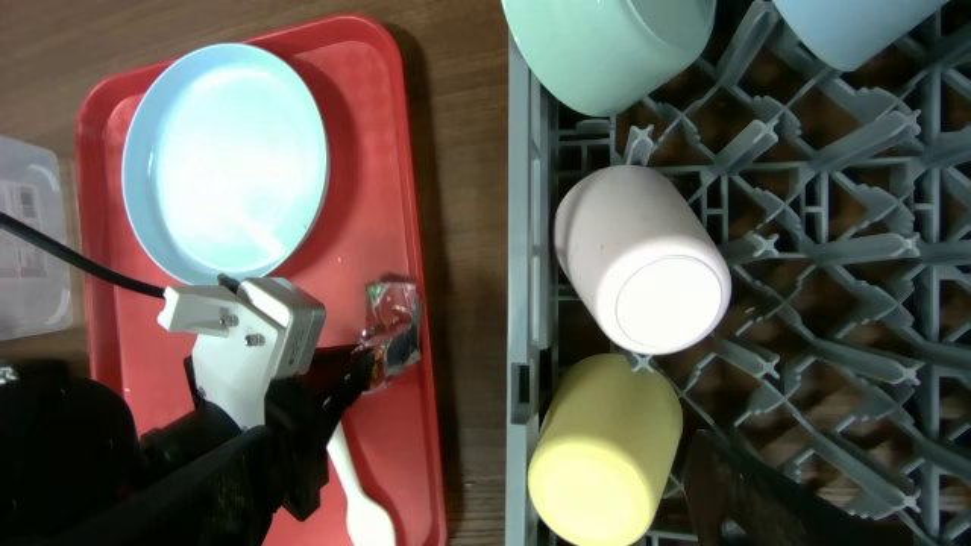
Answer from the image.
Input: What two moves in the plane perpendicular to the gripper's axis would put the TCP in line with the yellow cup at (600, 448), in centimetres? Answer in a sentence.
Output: To line the gripper up with the yellow cup at (600, 448) in its own frame, it should move 5.1 cm to the right and 8.5 cm down.
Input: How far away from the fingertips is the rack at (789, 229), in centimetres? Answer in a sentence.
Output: The rack at (789, 229) sits 26.3 cm from the gripper's fingertips.
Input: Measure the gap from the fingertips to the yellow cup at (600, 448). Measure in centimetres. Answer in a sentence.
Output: From the end effector fingertips to the yellow cup at (600, 448) it is 13.3 cm.
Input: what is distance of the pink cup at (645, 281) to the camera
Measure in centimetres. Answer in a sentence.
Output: From where the picture was taken, the pink cup at (645, 281) is about 19.5 cm away.
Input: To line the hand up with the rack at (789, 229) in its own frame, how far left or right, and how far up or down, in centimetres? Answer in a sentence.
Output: To center the rack at (789, 229) on the tool axis, the gripper moves 17.6 cm to the right and 2.3 cm down.
